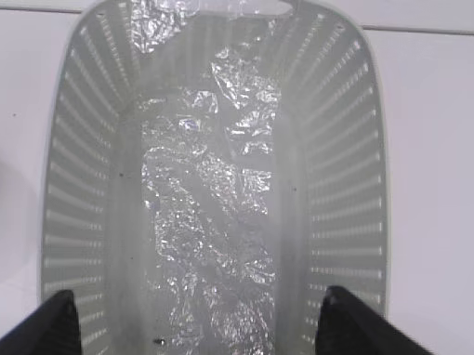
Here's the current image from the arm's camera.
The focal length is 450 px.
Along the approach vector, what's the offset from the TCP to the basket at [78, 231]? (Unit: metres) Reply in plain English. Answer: Approx. 0.126 meters.
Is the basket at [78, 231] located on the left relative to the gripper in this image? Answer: Yes
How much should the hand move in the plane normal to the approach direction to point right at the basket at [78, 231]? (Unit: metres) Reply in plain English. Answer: It's 0.063 meters left and 0.044 meters down in the gripper's frame.
